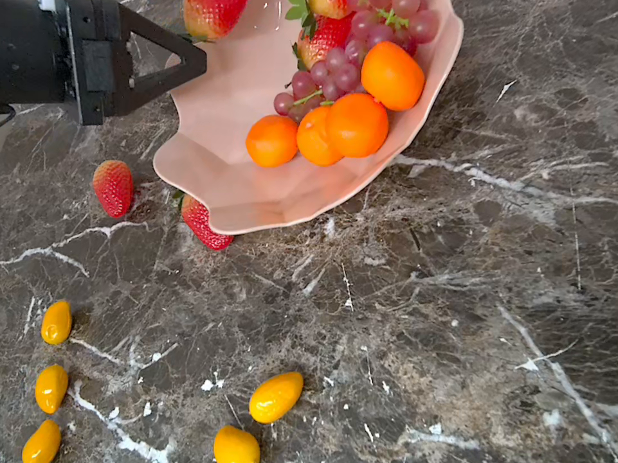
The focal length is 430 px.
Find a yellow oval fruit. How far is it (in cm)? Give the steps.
Pixel: (273, 400)
Edges: (253, 417), (300, 373)
Span in pixels = √((300 − 253)² + (417 − 373)²) = 64 px
True span ≈ 4.0 cm
Distance = focal length × true span ÷ span in pixels = 430 × 4.0 ÷ 64 = 26.9 cm
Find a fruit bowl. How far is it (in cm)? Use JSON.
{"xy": [252, 196], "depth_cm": 32.9}
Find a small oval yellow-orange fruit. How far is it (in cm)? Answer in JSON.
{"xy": [42, 445], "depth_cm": 37.2}
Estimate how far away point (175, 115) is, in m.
0.46
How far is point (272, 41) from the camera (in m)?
0.39
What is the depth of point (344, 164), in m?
0.32
